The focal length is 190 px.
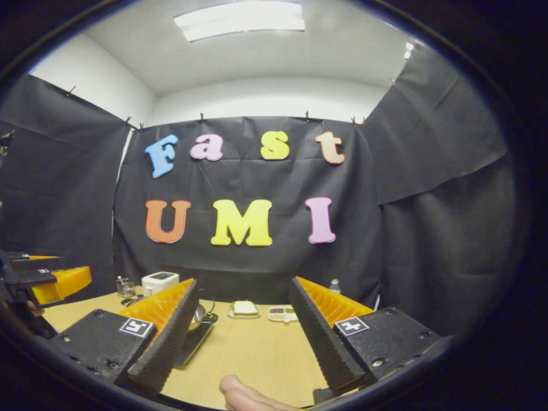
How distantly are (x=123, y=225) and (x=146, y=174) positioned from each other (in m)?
0.45

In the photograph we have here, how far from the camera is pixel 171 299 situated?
96 millimetres

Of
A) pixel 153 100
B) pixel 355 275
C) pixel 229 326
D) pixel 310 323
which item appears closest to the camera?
pixel 310 323

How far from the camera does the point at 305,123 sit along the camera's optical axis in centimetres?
132.7

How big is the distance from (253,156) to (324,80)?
5.829 ft

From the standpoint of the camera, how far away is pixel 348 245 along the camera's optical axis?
104.0 centimetres

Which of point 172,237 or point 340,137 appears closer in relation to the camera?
point 172,237

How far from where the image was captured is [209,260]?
992 millimetres

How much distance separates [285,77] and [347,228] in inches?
86.26

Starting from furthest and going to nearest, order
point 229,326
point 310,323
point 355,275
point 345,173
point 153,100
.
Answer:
point 153,100
point 345,173
point 355,275
point 229,326
point 310,323

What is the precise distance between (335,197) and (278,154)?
1.645ft

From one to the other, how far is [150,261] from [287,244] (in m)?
0.87

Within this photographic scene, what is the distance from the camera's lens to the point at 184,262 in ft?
3.16

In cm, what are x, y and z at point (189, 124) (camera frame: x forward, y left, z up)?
(124.5, 65.2, 75.9)

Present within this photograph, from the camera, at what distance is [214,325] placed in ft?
1.84

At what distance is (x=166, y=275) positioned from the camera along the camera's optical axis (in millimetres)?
756

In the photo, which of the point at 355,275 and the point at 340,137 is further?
the point at 340,137

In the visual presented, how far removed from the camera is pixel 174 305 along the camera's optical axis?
91 mm

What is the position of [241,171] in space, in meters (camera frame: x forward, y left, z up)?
(1.187, 0.209, 0.257)

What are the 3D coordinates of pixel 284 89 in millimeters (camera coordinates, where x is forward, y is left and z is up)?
(1743, -195, 1515)

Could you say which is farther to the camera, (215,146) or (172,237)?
(215,146)

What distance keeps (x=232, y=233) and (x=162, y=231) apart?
0.45m

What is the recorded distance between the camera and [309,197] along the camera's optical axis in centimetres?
113.8
